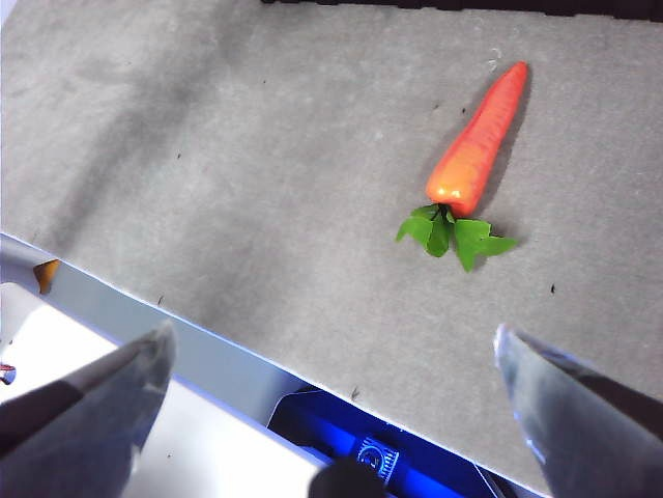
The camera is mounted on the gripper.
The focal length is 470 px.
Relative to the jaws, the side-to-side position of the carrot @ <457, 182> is 8.7 cm right.
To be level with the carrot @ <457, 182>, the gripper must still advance 22.1 cm.
